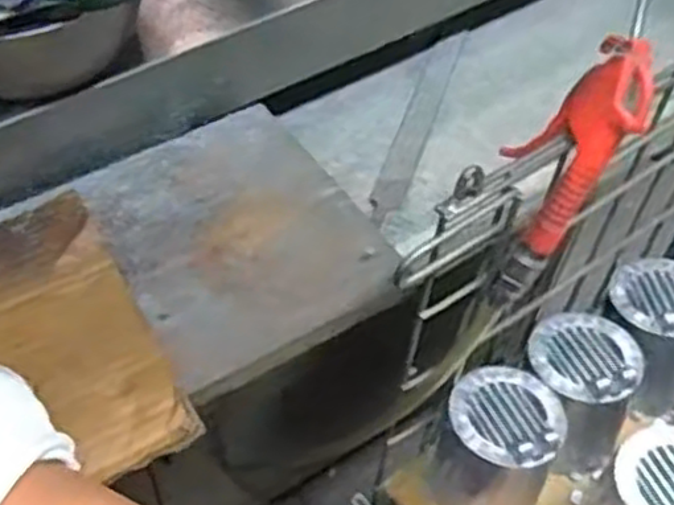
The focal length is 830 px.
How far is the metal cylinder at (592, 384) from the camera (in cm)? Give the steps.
Opposite edges: (584, 312), (584, 476)
True size ≈ 14.1 cm
Size in pixels = 476 - 312 = 164 px
Distance = focal length * true size / size in pixels = 830 * 14.1 / 164 = 71.4 cm
